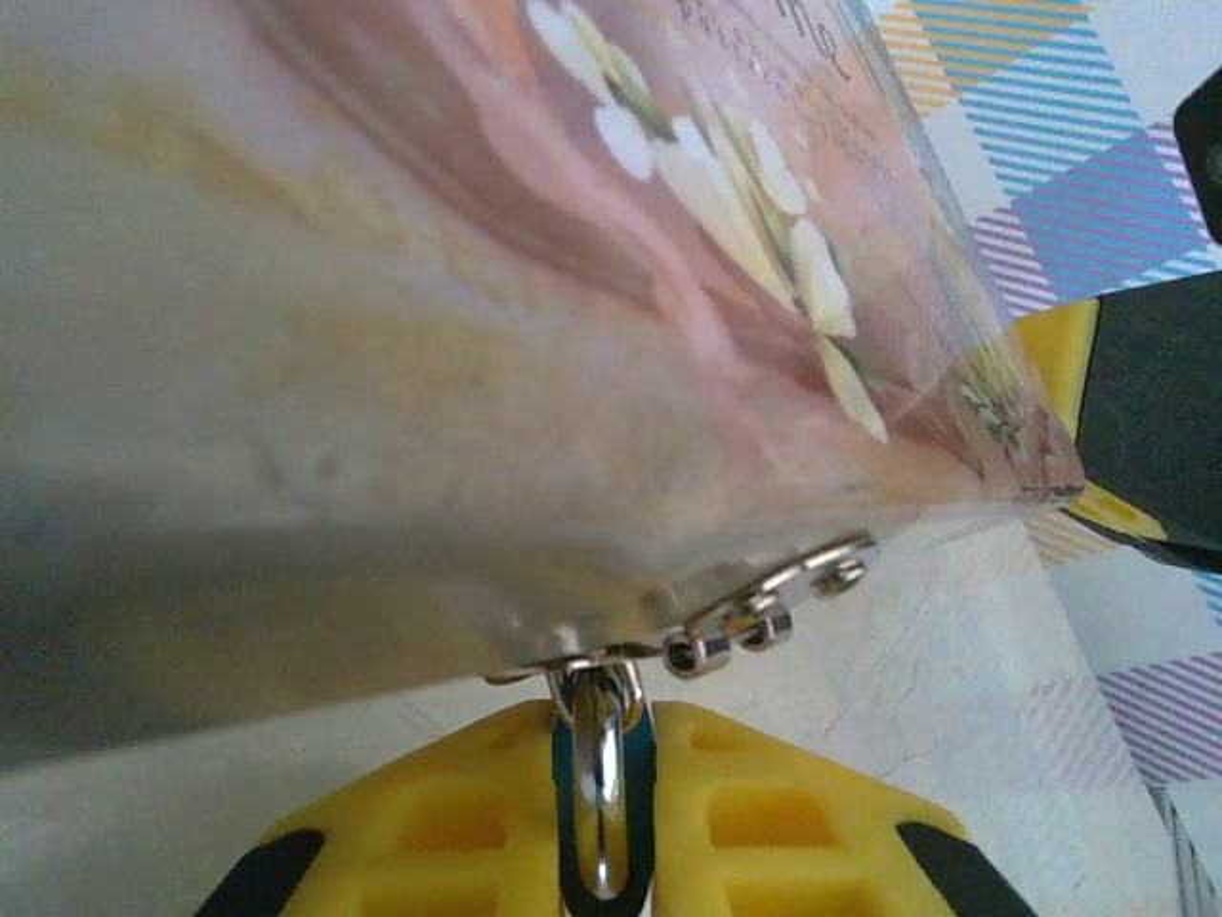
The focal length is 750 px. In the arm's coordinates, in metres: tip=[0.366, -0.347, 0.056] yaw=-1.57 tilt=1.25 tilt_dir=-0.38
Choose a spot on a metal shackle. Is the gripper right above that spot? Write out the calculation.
Metal shackle: pixel (602, 767)
Going straight down, the gripper lands at: (432, 788)
Gap right in the picture ≈ -0.017 m, after correcting for the viewing angle (in raw pixels, the point is right of the landing spot)
Gap up in the picture ≈ -0.008 m, after correcting for the viewing angle (in raw pixels, the point is above the landing spot)
Picture right, in the arm's axes = (cos(yaw), sin(yaw)) = (cos(-1.57), sin(-1.57)) = (0.001, -1.000)
Picture up, in the arm's axes = (-sin(yaw), cos(yaw)) = (1.000, 0.001)
Move = gap right · picture right + gap up · picture up = -0.017 · (0.001, -1.000) + (-0.008) · (1.000, 0.001) = (-0.008, 0.017) m
Target = tip + move = (0.366, -0.347) + (-0.008, 0.017) = (0.358, -0.330) m
Length of the move = √((-0.008)² + 0.017²) = 0.019 m
Lined up (within 0.02 m)? 0.019 < 0.02, so yes
